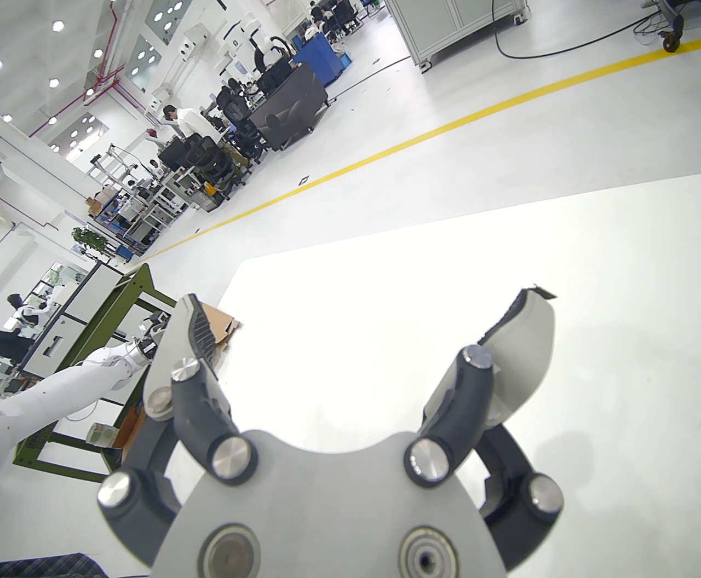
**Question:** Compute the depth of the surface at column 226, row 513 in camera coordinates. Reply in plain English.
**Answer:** From the lens, the surface at column 226, row 513 is about 50 mm away.

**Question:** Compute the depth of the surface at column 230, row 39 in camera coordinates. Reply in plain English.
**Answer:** From the lens, the surface at column 230, row 39 is about 3649 mm away.

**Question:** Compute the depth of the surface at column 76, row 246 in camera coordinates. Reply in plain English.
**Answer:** From the lens, the surface at column 76, row 246 is about 4335 mm away.

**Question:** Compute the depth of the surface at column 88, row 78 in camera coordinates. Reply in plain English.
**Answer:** From the lens, the surface at column 88, row 78 is about 4977 mm away.

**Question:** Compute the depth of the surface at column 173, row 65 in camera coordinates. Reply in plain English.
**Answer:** From the lens, the surface at column 173, row 65 is about 4672 mm away.

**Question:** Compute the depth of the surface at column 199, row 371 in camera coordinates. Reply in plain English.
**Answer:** From the lens, the surface at column 199, row 371 is about 78 mm away.

